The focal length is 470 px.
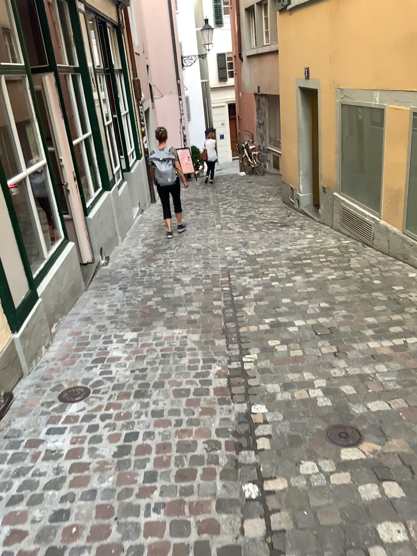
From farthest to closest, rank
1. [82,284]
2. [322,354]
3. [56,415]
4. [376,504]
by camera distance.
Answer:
[82,284] → [322,354] → [56,415] → [376,504]

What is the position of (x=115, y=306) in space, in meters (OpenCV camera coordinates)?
(-0.86, 0.26, 4.28)

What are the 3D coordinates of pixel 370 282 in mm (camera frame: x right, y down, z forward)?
(1519, 41, 4382)

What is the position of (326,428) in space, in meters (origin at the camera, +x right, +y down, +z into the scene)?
(0.60, 0.76, 2.37)

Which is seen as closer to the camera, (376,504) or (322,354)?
(376,504)

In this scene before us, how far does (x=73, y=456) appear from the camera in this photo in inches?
89.2

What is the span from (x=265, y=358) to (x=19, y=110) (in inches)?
106

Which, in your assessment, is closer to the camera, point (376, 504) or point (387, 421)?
point (376, 504)

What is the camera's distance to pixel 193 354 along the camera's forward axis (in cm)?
329

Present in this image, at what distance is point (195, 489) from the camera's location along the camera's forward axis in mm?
2032

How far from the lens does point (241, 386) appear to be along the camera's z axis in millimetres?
2831

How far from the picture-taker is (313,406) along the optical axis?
2571 millimetres

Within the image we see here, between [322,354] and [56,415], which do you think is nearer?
[56,415]

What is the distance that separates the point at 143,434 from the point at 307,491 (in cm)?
87

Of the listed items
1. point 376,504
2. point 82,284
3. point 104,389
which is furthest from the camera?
point 82,284

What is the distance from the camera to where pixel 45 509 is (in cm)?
196

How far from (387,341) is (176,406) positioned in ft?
5.09

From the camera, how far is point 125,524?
187 cm

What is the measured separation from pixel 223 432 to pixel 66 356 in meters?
1.44

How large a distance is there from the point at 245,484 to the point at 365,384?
1044mm

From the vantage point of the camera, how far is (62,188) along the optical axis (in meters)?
4.55

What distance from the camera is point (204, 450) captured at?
228 cm

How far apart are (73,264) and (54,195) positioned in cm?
69
